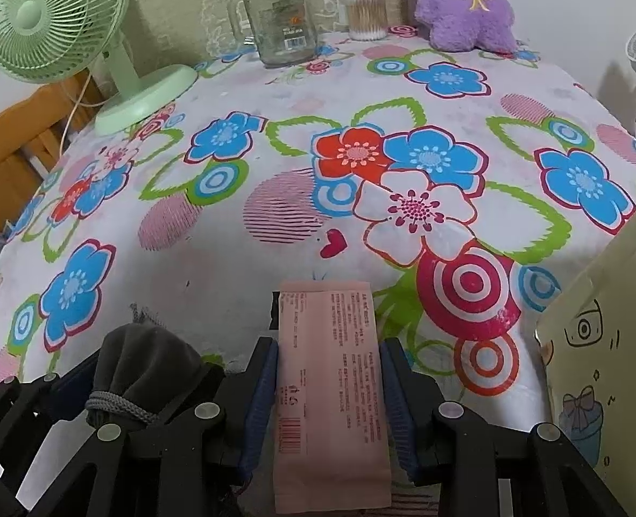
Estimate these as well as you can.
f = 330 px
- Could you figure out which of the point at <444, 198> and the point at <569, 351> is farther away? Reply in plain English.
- The point at <444, 198> is more distant.
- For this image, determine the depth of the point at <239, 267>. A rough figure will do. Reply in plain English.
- About 18 cm from the camera.
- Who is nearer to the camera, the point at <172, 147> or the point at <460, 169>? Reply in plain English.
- Should be the point at <460, 169>.
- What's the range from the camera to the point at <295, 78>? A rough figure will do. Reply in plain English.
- Depth: 33 cm.
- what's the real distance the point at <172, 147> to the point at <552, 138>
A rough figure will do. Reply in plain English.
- Somewhere around 33 cm.
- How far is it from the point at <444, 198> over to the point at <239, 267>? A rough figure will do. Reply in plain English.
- I get 12 cm.
